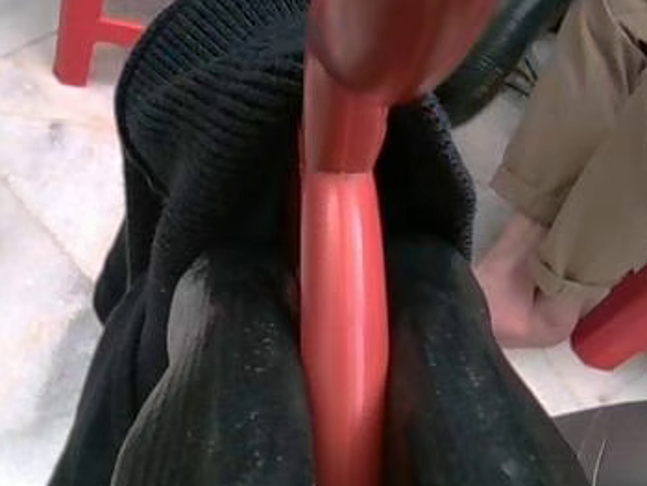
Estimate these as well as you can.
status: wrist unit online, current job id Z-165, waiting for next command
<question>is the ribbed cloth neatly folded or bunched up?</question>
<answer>it's bunched up, with its ribbed edge curving around loosely.</answer>
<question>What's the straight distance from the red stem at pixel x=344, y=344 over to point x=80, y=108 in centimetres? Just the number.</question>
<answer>115.0</answer>
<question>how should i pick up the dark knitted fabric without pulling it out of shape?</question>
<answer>scoop up a good handful of it gently instead of tugging on a single loop or edge.</answer>
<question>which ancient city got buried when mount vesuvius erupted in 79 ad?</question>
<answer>pompeii (herculaneum too)</answer>
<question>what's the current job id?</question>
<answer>the current job id is Z-165.</answer>
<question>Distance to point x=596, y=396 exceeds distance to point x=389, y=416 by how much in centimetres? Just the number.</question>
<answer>104.1</answer>
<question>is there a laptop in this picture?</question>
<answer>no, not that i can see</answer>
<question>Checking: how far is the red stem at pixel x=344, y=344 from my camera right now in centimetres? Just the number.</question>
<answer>6.4</answer>
